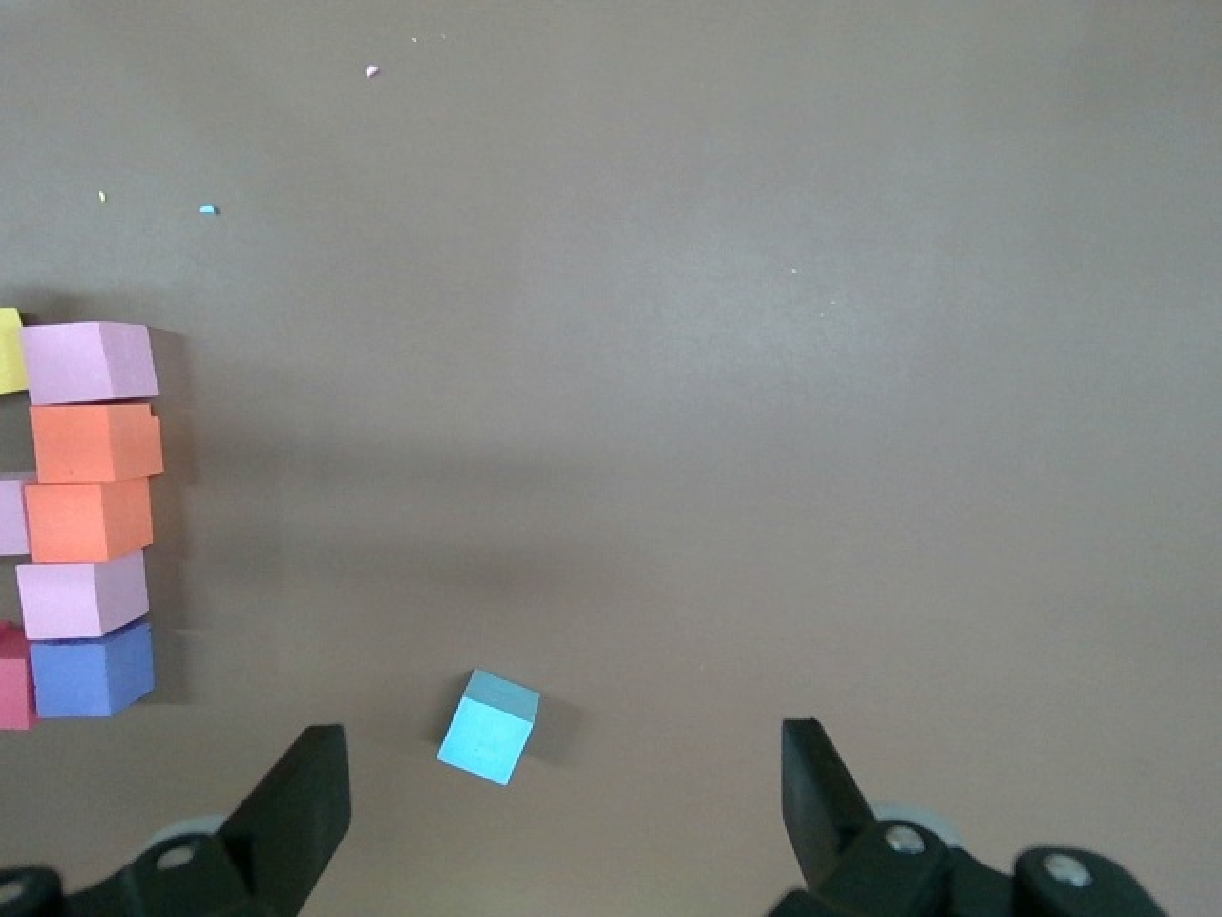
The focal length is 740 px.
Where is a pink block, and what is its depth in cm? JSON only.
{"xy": [14, 533], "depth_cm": 57.0}
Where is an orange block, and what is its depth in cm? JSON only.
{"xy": [86, 444], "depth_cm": 55.8}
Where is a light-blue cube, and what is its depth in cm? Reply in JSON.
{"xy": [493, 721], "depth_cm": 59.1}
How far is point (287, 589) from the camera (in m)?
0.636
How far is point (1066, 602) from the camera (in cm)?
63.8
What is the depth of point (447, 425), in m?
0.619
